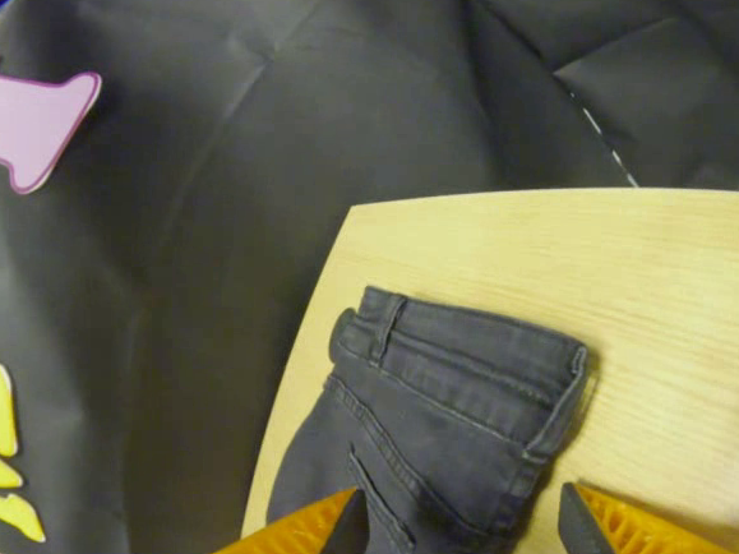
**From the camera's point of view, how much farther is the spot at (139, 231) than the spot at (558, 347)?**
28.5cm

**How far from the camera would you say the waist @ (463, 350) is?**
18.1cm

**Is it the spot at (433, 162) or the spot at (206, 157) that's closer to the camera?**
the spot at (206, 157)

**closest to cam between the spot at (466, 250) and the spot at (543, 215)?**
the spot at (543, 215)

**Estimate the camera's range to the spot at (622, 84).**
54.0cm

